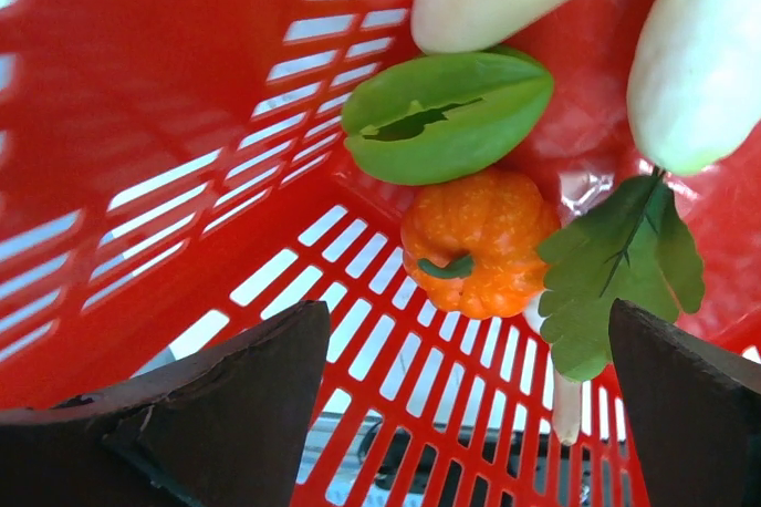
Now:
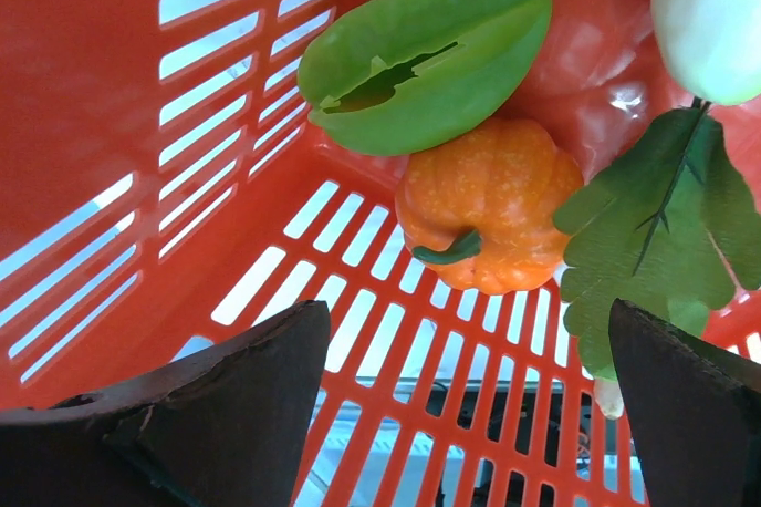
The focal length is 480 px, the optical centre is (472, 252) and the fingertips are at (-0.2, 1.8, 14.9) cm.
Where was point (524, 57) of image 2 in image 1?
[529, 119]
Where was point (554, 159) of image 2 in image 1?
[540, 205]
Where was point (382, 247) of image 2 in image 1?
[380, 266]
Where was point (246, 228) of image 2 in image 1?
[267, 229]
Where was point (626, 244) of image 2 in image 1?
[595, 273]
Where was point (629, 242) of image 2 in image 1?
[598, 273]
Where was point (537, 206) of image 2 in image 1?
[524, 239]
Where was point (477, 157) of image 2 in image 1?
[480, 193]
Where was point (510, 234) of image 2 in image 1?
[499, 260]
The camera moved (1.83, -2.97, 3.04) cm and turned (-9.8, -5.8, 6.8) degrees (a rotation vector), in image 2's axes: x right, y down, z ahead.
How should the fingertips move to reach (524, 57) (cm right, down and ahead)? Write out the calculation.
Match in image 1: (529, 119)
Lens distortion: small
Without the rotation = (529, 119) rotated by (9.8, 5.8, -6.8) degrees = (562, 13)
Parallax in y = 13 - 57 = -44 px
Pixels from centre = 13 - 252 = -239 px
Depth = (focal length · move down - pixels from centre · move ahead) / parallax = (480 · (-2.97) - (-239) · 3.04) / (-44) = (-1425.6 - (-726.56)) / (-44) = -699.04 / (-44) = 15.9 cm
Right of the camera = (x - centre x) · depth / focal length = (524 - 472) · 15.9 / 480 = 1.7 cm
Down from the camera = (y - centre y) · depth / focal length = (57 - 252) · 15.9 / 480 = -6.5 cm
Offset = (right, down, depth) - fingertips = (1.7, -6.5, 15.9) - (-0.2, 1.8, 14.9) = (1.9, -8.3, 1.0) cm
Between the fingers? no
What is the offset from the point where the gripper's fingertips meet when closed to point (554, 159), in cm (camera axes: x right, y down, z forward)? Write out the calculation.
Match in image 1: (540, 205)
Lens distortion: small
Without the rotation = (540, 205) rotated by (9.8, 5.8, -6.8) degrees = (582, 107)
Parallax in y = 107 - 159 = -52 px
Pixels from centre = 107 - 252 = -145 px
Depth = (focal length · move down - pixels from centre · move ahead) / parallax = (480 · (-2.97) - (-145) · 3.04) / (-52) = (-1425.6 - (-440.8)) / (-52) = -984.8 / (-52) = 18.9 cm
Right of the camera = (x - centre x) · depth / focal length = (554 - 472) · 18.9 / 480 = 3.2 cm
Down from the camera = (y - centre y) · depth / focal length = (159 - 252) · 18.9 / 480 = -3.7 cm
Offset = (right, down, depth) - fingertips = (3.2, -3.7, 18.9) - (-0.2, 1.8, 14.9) = (3.4, -5.5, 4.0) cm
Between the fingers? no
